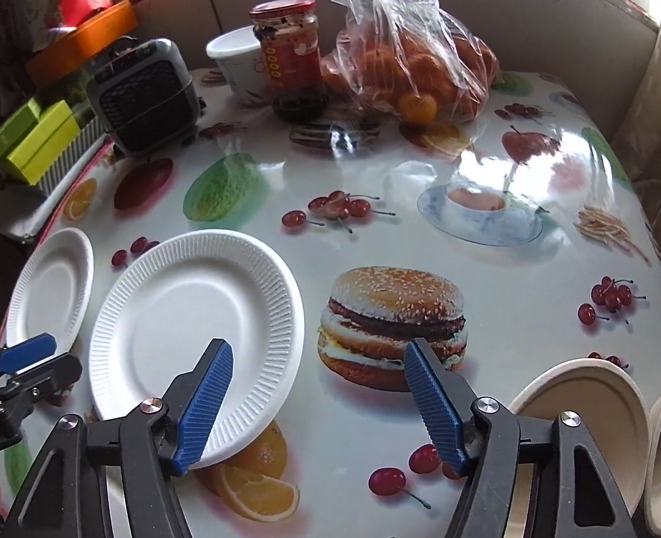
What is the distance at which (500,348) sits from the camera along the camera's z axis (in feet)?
0.563

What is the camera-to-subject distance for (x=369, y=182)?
252mm

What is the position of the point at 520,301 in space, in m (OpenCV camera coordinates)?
(0.133, 0.023, 0.185)

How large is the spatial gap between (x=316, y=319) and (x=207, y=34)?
61.5cm

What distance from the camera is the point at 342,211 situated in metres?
0.238

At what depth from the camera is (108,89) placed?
22.2 centimetres

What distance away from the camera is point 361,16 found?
239 millimetres

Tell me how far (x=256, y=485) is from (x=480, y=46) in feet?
1.504

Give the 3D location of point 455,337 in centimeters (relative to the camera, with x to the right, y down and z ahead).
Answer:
(7.9, 4.3, 18.0)

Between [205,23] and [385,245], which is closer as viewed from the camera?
[385,245]

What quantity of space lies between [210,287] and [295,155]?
0.487ft

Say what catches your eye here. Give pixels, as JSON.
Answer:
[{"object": "bowls", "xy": [613, 412]}]

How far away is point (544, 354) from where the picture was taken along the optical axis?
0.164 metres

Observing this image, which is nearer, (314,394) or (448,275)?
(314,394)

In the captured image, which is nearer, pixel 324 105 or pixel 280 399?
pixel 280 399

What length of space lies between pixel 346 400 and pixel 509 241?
0.166 meters

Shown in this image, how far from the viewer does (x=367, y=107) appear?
0.931 ft

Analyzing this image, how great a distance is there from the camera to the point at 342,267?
213 mm
